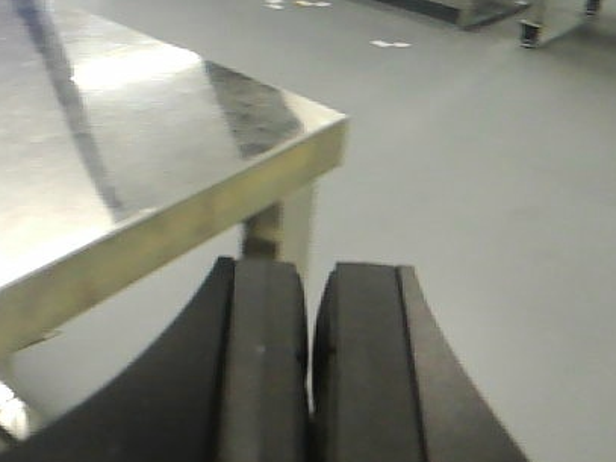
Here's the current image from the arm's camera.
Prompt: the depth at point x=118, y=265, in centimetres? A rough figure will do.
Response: approximately 37 cm

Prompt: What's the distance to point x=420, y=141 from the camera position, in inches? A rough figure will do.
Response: approximately 87 in

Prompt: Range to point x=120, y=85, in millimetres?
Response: approximately 503 mm

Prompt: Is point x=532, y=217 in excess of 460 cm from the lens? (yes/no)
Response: no

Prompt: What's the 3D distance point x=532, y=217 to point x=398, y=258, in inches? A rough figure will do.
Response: approximately 16 in

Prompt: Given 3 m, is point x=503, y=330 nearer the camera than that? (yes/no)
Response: yes

